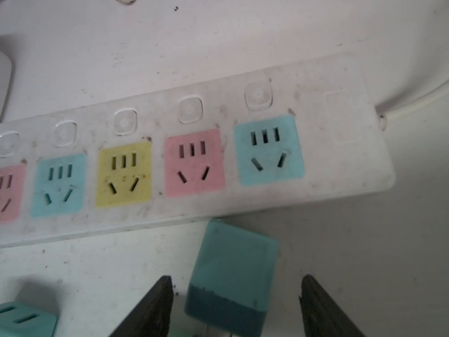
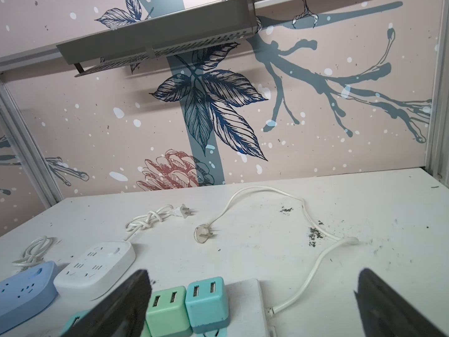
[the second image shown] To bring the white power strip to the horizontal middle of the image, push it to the right.
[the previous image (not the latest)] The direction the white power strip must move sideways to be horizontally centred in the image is left.
